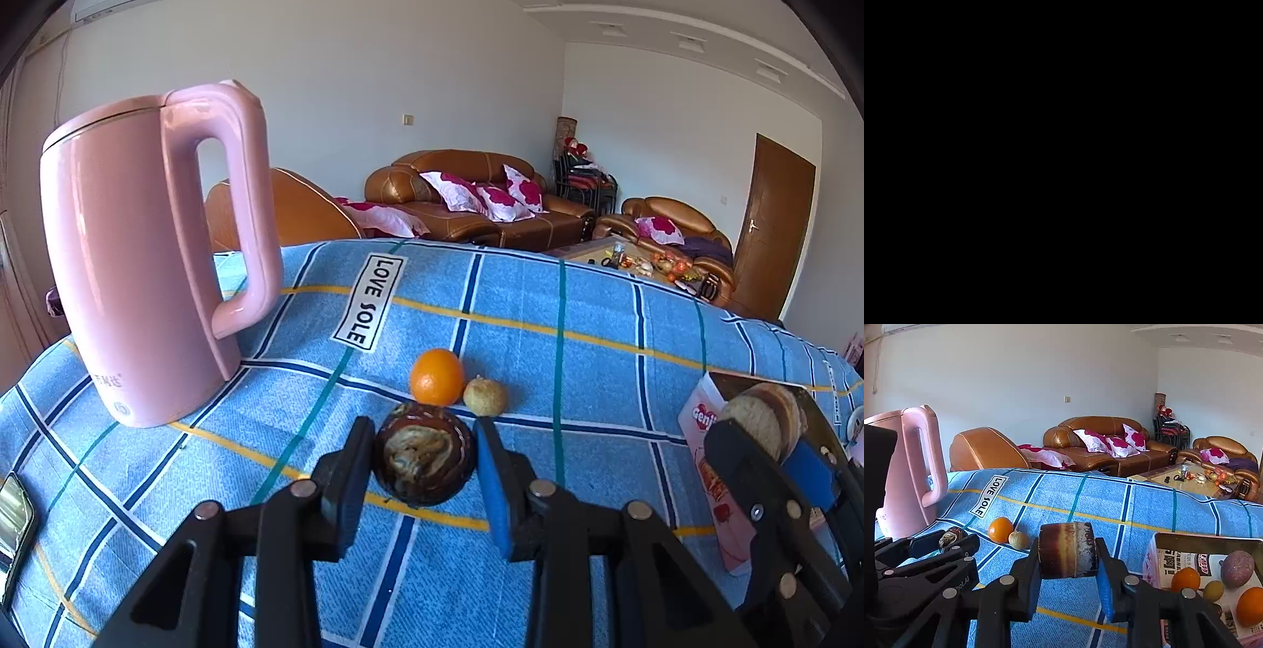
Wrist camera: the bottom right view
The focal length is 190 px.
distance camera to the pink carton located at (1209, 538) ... 0.2 m
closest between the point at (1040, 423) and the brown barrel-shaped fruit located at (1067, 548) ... the brown barrel-shaped fruit located at (1067, 548)
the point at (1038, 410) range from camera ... 2.4 m
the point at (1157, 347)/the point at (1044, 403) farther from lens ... the point at (1157, 347)
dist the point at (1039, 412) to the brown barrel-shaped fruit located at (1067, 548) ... 2.6 m
